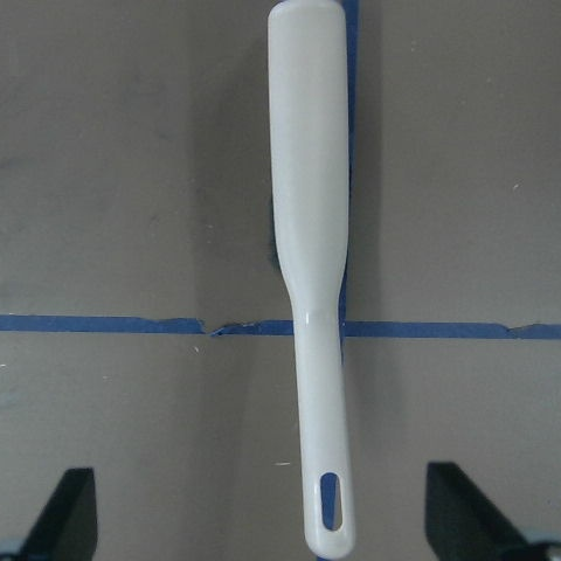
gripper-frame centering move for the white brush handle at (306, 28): right 31 millimeters, up 171 millimeters
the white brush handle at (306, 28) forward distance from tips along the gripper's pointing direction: 117 millimeters
